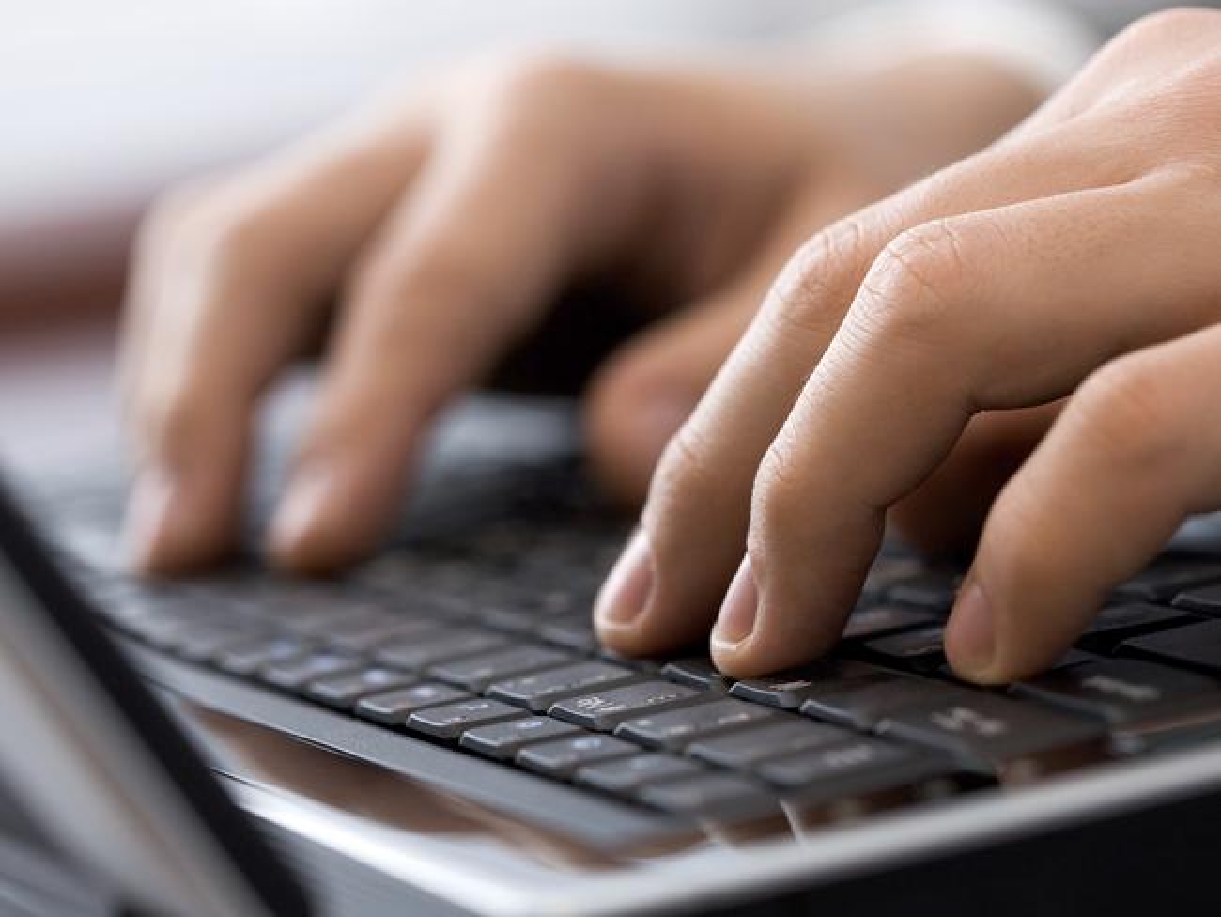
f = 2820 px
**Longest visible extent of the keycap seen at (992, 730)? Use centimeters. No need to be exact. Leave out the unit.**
3

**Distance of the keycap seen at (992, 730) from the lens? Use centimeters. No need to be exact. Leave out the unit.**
34

